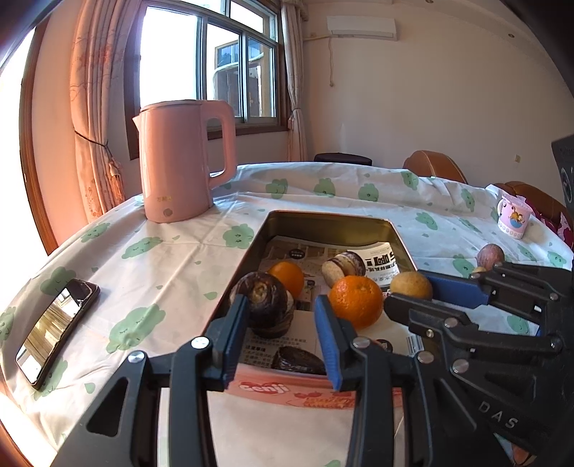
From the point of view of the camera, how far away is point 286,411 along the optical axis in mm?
108

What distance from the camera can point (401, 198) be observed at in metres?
0.401

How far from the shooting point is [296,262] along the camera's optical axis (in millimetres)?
244

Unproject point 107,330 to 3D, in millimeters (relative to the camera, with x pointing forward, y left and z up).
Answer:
(148, 164, -80)

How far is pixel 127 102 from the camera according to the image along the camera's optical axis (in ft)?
2.188

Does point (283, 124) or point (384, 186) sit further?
point (283, 124)

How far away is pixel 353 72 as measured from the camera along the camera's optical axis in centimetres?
177.8

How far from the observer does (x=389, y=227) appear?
23.1 centimetres

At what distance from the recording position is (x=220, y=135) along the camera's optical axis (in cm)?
131.9

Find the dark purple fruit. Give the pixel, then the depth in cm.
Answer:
[264, 304], 12.6 cm

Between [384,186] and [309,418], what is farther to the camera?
[384,186]

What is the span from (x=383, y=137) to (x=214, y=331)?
2603mm

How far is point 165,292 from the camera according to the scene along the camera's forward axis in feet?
0.648

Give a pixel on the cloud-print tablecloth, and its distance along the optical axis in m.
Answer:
(172, 259), 0.251 m

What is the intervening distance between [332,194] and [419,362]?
15.44 inches

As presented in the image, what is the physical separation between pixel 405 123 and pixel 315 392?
8.618ft

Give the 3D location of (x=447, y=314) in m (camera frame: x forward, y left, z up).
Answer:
(0.080, -0.081, -0.033)

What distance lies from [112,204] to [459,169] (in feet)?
6.421

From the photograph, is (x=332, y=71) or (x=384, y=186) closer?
(x=384, y=186)
